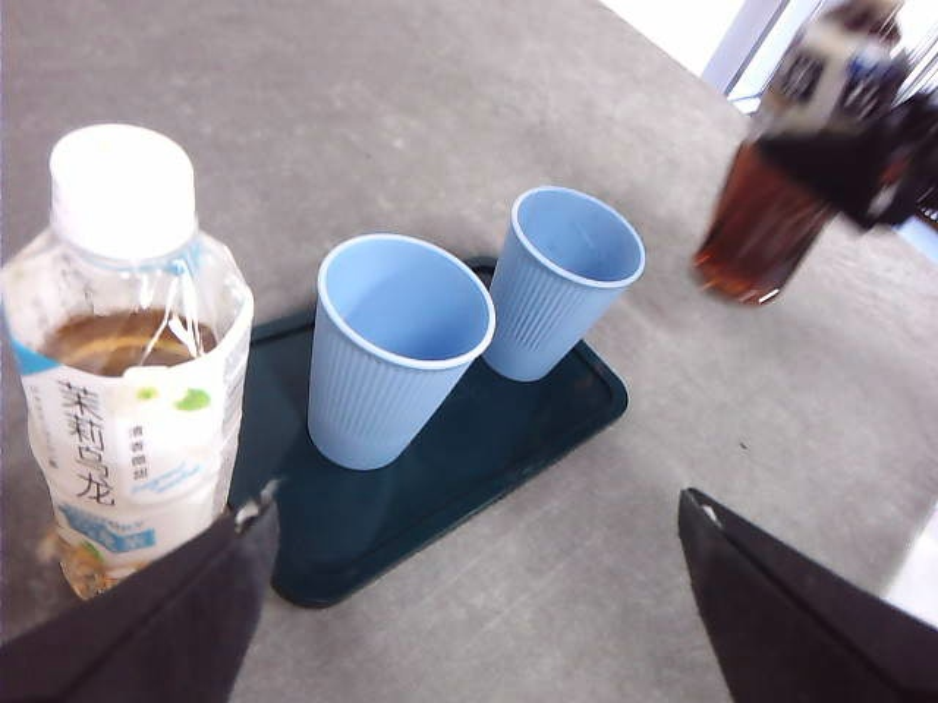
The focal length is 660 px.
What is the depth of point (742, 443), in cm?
48.6
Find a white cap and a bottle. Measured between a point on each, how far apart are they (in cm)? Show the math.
White cap: at (122, 176), depth ≈ 15.4 cm
Bottle: at (128, 308), depth ≈ 16.8 cm
Gap in the image plane ≈ 3.0 cm
Depth gap = 16.8 − 15.4 = 1.4 cm
Distance = √(gap in the image plane² + depth gap²) = √(3.0² + 1.4²) = 3.3 cm
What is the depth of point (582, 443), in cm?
43.0
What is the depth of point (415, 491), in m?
0.36
